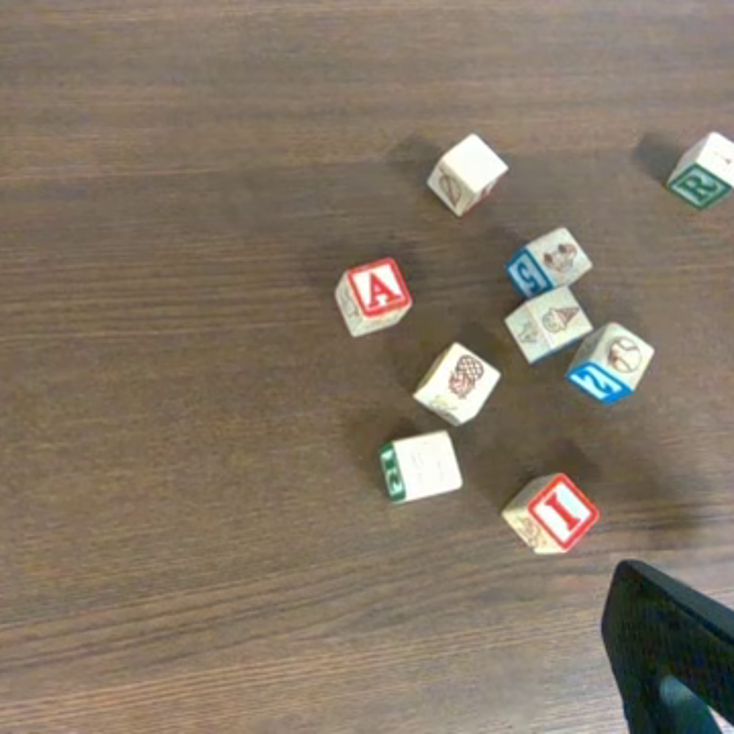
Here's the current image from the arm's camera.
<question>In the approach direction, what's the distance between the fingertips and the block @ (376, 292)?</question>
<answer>0.28 meters</answer>
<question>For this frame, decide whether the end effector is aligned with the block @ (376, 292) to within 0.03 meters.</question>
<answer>No</answer>
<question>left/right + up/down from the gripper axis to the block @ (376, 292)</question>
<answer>0.05 meters right and 0.05 meters down</answer>
